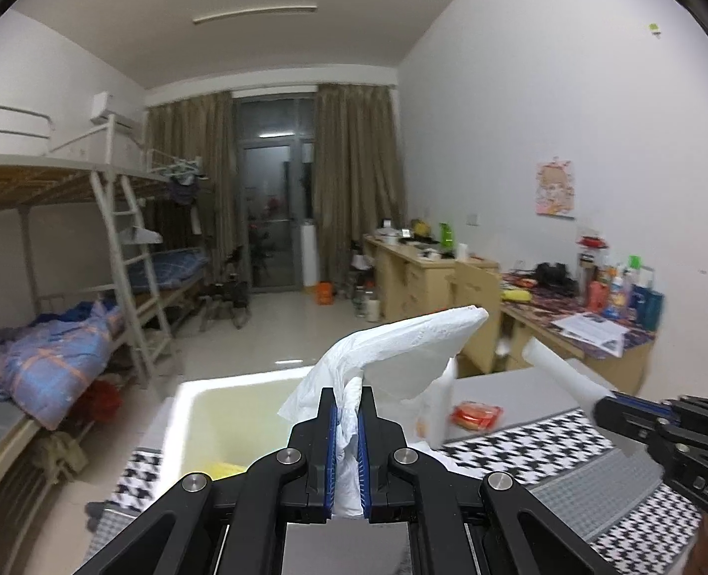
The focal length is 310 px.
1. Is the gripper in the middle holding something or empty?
Holding something
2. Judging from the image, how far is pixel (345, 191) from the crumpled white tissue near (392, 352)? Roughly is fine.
Around 371 centimeters
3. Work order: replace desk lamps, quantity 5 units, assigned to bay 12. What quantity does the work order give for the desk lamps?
5 units
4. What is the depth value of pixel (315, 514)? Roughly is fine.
Around 6 centimeters
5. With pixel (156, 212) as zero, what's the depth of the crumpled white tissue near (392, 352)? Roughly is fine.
Around -312 centimeters
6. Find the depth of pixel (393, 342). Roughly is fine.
Around 12 centimeters
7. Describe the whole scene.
In the foreground, a black gripper pinches a thin white sheet above a table with a black-and-white checked covering, and part of another gripper shows at the right. Behind it is a high-ceilinged room with metal bunk beds on the left and cluttered wooden desks along the right wall. Brown curtains hang on either side of a glazed door at the far end.
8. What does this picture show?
A robot gripper holds a white tissue over a table with a white bin on it, in a dorm-like room with bunk beds and desks.
